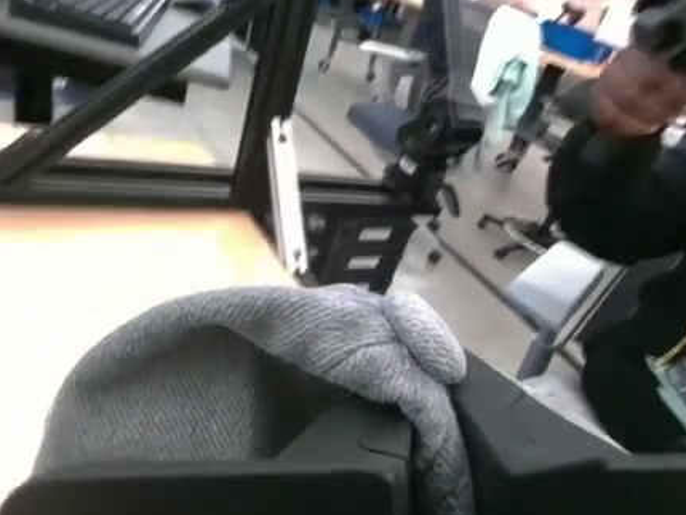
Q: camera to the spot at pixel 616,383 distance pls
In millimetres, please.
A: The depth is 644 millimetres.
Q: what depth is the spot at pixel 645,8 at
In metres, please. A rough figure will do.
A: That's 0.38 metres.
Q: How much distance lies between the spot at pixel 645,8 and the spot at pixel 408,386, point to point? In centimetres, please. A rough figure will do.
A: Approximately 44 centimetres.
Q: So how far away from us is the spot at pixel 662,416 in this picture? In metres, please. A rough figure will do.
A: It's 0.58 metres away.
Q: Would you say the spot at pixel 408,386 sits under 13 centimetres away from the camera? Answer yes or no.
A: Yes
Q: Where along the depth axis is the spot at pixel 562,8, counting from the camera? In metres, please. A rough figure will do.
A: Close to 3.55 metres.
